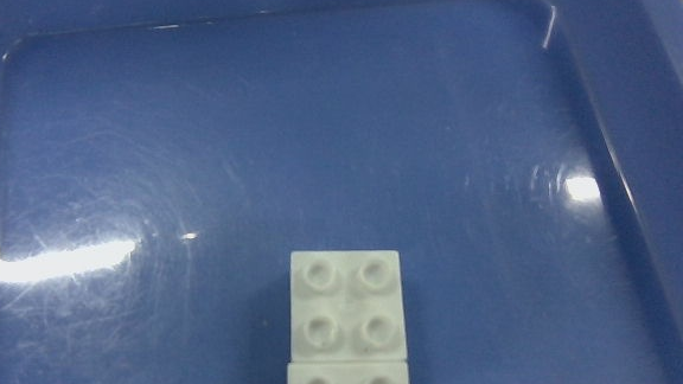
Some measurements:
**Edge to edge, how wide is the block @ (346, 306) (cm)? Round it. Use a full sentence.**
The span of the block @ (346, 306) from edge to edge is 3 centimetres.

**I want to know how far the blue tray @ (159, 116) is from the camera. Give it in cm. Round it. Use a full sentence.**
Measured from the camera, the blue tray @ (159, 116) is 20 centimetres away.

